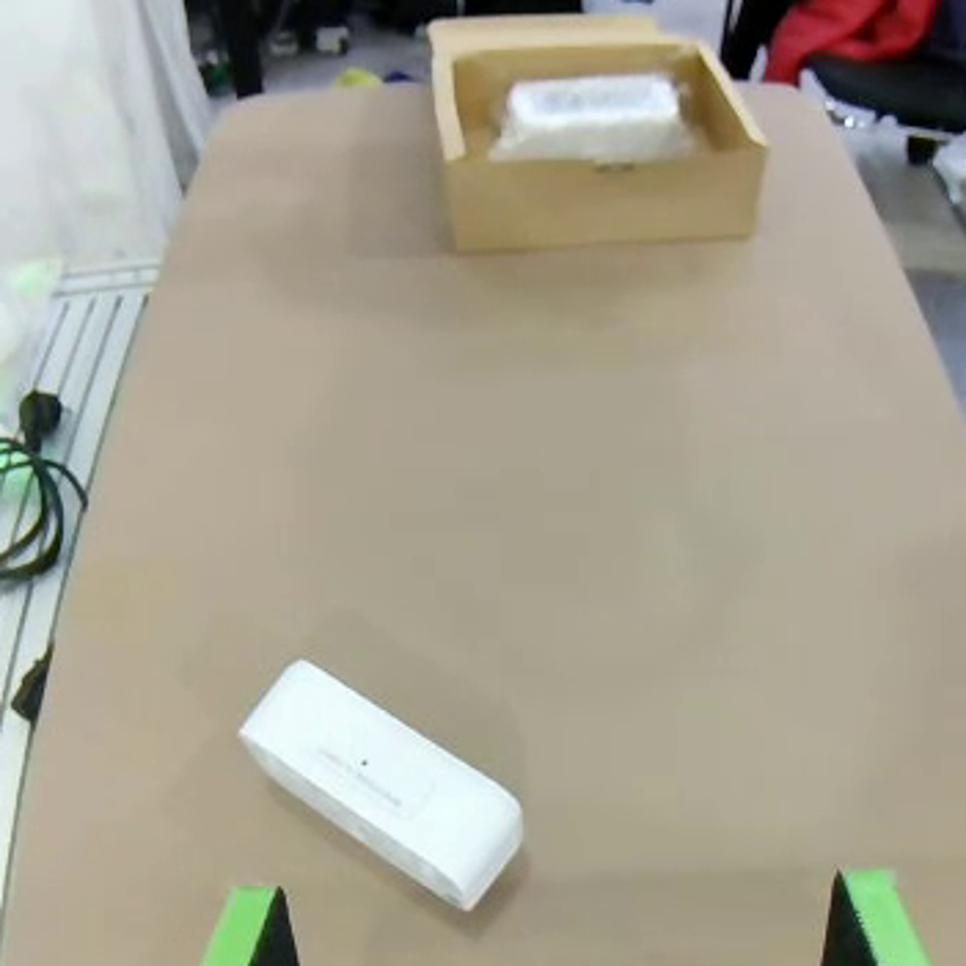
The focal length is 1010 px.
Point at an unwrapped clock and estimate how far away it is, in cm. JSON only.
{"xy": [383, 785], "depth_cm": 43.8}
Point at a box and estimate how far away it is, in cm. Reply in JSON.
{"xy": [598, 185], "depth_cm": 70.4}
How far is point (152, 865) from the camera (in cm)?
48.6
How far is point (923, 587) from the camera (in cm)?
58.6
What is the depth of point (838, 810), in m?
0.51
